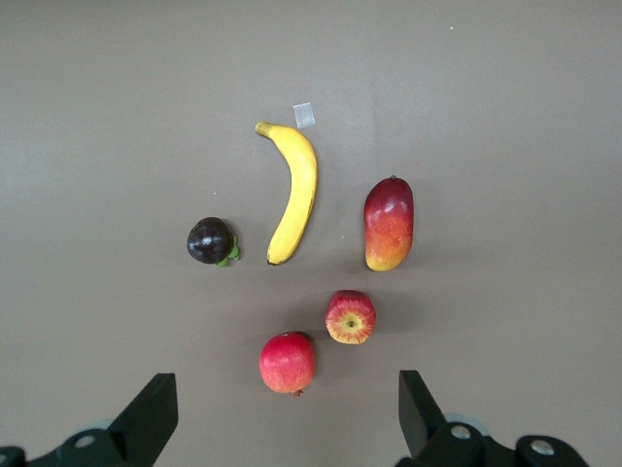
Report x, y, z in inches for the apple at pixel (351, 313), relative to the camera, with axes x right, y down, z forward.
1.8, 3.8, 18.6
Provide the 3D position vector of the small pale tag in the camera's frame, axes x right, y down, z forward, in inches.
-0.5, -6.6, 19.7
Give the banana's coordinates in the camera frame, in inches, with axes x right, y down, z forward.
-1.0, -4.6, 18.9
